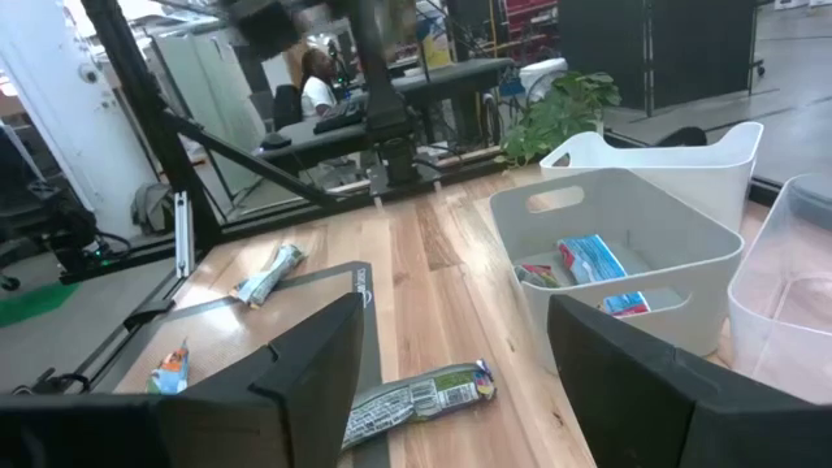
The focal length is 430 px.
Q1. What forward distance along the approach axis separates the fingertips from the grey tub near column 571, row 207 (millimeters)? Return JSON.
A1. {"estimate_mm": 328}

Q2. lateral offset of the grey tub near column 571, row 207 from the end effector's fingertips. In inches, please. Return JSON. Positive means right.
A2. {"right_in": 5.8}

